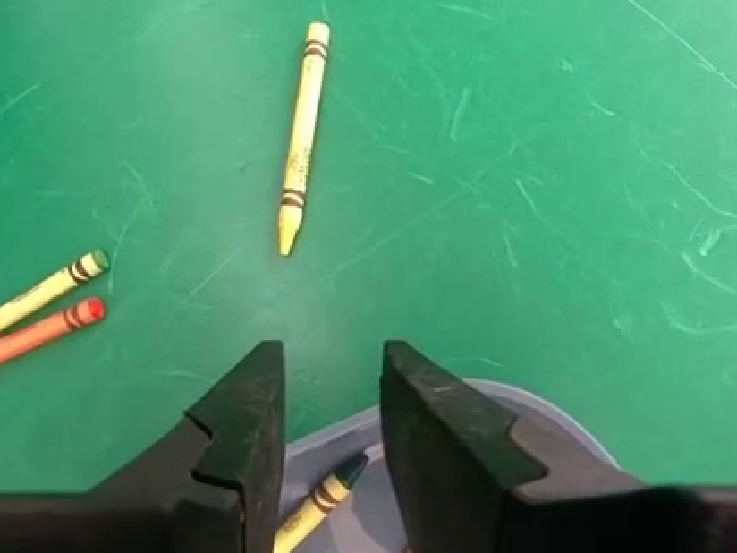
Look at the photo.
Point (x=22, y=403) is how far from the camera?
21.3 centimetres
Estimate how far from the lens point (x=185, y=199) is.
22.4 centimetres
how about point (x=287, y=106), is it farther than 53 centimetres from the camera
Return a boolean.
False
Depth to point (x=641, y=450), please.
20.8 centimetres
